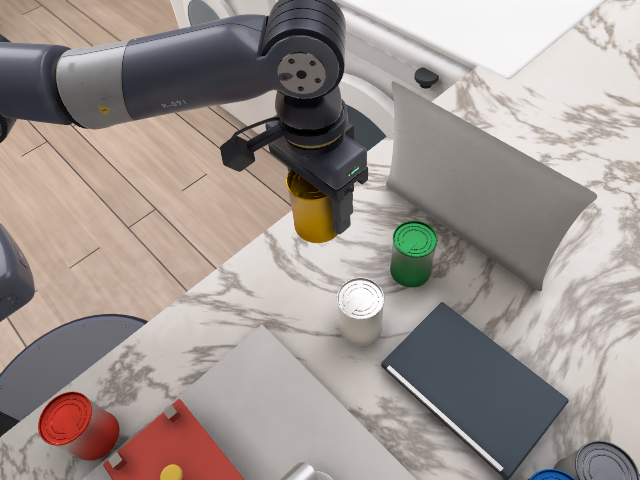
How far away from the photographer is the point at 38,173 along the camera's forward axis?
219.5 cm

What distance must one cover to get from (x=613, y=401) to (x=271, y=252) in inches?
20.20

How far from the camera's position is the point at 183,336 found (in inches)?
28.60

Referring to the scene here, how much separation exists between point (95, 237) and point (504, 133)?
63.88 inches

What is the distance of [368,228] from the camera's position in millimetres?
813

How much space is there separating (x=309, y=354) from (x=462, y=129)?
0.36m

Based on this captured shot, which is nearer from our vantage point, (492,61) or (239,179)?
(492,61)

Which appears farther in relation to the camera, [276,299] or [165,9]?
[165,9]

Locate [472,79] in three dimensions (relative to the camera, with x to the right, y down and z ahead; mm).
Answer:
(307, -323, 1006)

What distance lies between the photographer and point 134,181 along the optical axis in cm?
212.5

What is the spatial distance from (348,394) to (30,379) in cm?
110.9

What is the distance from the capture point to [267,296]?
2.475 feet

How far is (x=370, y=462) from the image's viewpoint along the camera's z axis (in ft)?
1.98

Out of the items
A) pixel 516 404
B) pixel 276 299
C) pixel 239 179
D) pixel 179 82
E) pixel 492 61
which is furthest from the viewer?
pixel 239 179

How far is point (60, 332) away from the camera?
1.45 m

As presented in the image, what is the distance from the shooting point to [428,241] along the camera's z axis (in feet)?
2.27

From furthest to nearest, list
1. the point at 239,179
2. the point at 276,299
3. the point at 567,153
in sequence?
the point at 239,179 > the point at 567,153 > the point at 276,299

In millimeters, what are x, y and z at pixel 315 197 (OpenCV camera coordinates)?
(-5, -47, 553)

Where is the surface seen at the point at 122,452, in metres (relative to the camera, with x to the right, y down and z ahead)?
(-0.232, 0.250, 0.588)

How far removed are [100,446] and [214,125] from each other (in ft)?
6.09

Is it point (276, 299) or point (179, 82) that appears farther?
point (276, 299)

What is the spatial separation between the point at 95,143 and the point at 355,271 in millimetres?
1919

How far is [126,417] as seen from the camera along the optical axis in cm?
66.5
